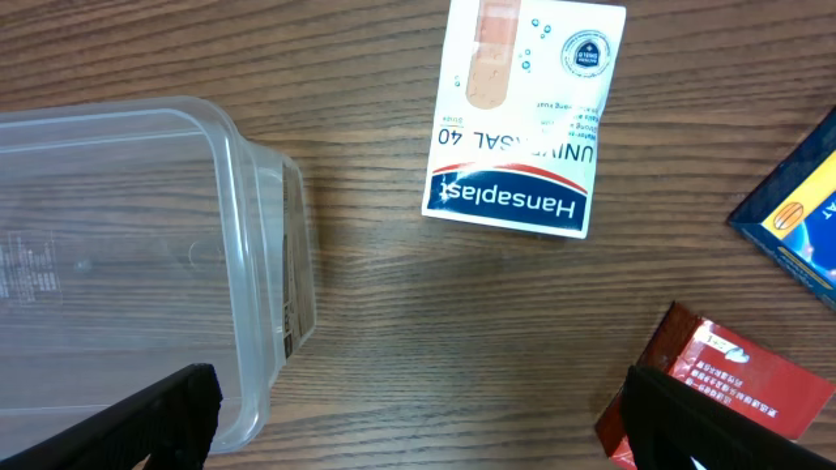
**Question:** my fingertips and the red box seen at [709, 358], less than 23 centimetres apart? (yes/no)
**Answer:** Yes.

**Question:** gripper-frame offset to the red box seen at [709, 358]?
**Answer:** Right by 14.2 centimetres, then down by 6.8 centimetres, then forward by 8.9 centimetres.

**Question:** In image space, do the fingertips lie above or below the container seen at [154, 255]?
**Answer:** Below.

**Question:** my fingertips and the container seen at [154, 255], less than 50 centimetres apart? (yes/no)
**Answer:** Yes.

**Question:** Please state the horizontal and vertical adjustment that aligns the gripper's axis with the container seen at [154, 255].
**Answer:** Left by 16.3 centimetres, then down by 5.1 centimetres.

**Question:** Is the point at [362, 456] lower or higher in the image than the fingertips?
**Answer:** Lower.

